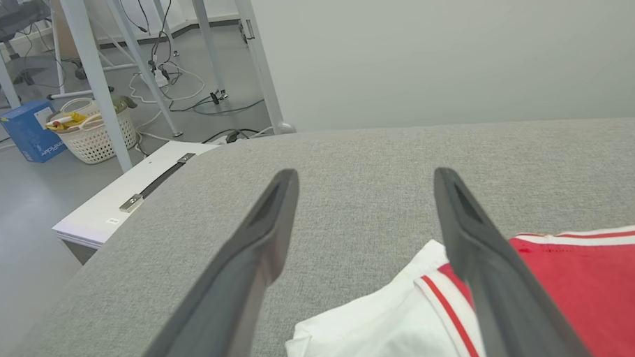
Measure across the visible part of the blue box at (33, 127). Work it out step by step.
Physical size ≈ 22.0 cm
Opposite edges: (22, 105), (49, 159)
Size in pixels = √((49 - 22)² + (159 - 105)²) = 60 px
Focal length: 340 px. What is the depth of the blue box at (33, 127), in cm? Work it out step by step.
Depth = focal length × physical size / size in pixels = 340 × 22.0 / 60 = 124.7 cm
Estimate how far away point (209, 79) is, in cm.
183.6
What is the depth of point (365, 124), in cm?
69.2
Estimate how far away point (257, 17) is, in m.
0.608
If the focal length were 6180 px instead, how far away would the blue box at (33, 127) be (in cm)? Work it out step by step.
Depth = focal length × physical size / size in pixels = 6180 × 22.0 / 60 = 2266.0 cm
